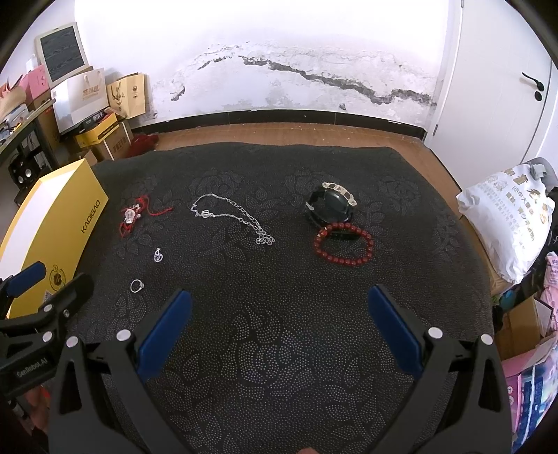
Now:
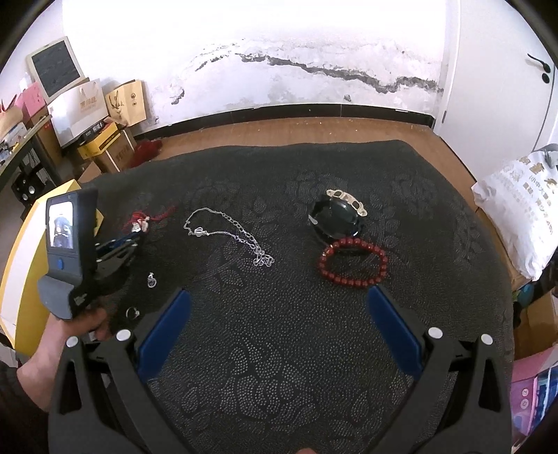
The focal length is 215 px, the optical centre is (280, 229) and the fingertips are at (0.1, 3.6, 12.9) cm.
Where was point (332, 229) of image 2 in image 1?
[326, 215]
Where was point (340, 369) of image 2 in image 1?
[333, 335]
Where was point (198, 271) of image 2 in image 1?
[204, 247]
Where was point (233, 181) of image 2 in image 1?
[236, 172]
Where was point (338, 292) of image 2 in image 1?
[330, 269]
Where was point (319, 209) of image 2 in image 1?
[315, 199]
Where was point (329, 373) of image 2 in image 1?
[323, 339]
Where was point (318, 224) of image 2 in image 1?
[314, 210]
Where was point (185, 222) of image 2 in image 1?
[192, 205]
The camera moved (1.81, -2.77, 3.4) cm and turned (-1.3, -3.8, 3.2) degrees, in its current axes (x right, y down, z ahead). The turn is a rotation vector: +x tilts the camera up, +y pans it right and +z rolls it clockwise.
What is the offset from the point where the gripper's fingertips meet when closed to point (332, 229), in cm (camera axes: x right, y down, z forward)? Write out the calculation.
In image 1: (326, 215)
Lens distortion: small
With the camera's turn undone = (326, 215) rotated by (1.3, 3.8, -3.2) degrees = (340, 207)
Shift in y = 207 - 229 = -22 px
Pixels from centre = 207 - 229 = -22 px
Depth = (focal length * move down - pixels from centre * move ahead) / shift = (215 * (-2.77) - (-22) * 3.4) / (-22) = (-595.55 - (-74.8)) / (-22) = -520.75 / (-22) = 23.7 cm
Right of the camera: about 5.9 cm
Down from the camera: about 0.0 cm
From the fingertips = (right, down, depth) - fingertips = (5.9, 0.0, 23.7) - (0.1, 3.6, 12.9) = (5.8, -3.6, 10.8) cm
Is that point where the fingertips would close? no
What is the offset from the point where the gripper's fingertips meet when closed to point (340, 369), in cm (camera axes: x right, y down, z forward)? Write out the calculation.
In image 1: (333, 335)
Lens distortion: too large to triangulate
Estimated depth: about 16.4 cm
Right of the camera: about 5.6 cm
Down from the camera: about 13.1 cm
From the fingertips = (right, down, depth) - fingertips = (5.6, 13.1, 16.4) - (0.1, 3.6, 12.9) = (5.5, 9.5, 3.5) cm
Is that point where the fingertips would close? no
